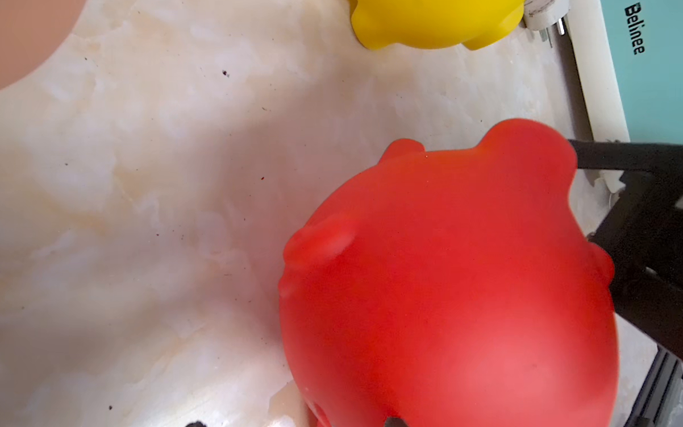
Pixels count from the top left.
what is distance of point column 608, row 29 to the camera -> 0.421 m from the camera.
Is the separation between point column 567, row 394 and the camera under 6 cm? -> no
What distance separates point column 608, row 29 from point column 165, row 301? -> Roughly 0.477 m.
